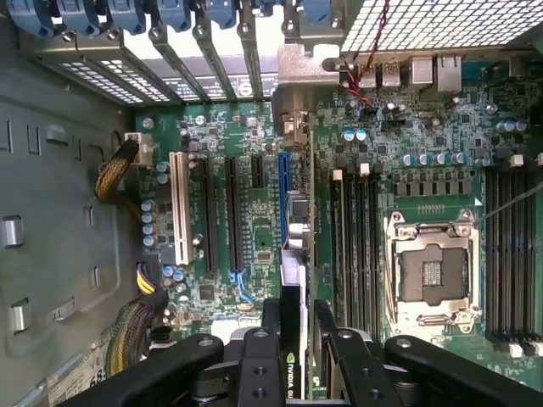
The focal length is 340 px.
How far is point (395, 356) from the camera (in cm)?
10.1
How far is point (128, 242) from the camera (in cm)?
25.2
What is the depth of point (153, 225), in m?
0.262
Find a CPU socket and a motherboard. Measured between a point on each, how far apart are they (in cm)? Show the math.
CPU socket: at (433, 292), depth ~ 26.7 cm
Motherboard: at (399, 174), depth ~ 26.1 cm
Gap in the image plane ~ 9.9 cm
Depth gap = 26.7 - 26.1 = 0.6 cm
Distance = sqrt(gap in the image plane**2 + depth gap**2) = sqrt(9.9**2 + 0.6**2) = 9.9 cm
